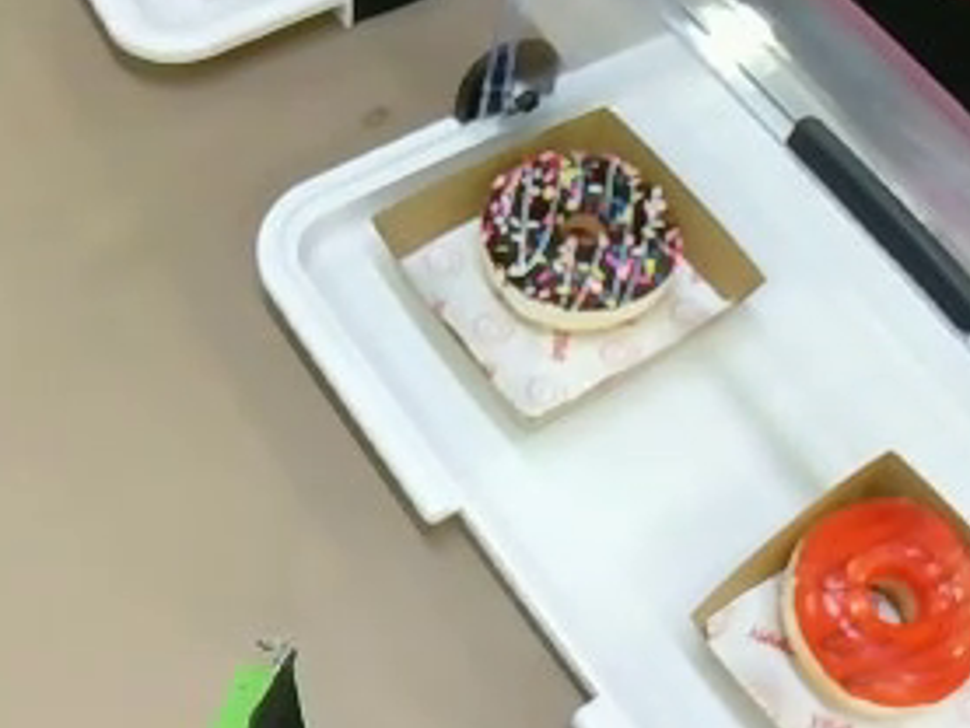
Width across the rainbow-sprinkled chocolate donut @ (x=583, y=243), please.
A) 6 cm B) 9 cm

B

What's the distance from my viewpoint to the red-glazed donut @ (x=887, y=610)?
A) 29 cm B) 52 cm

B

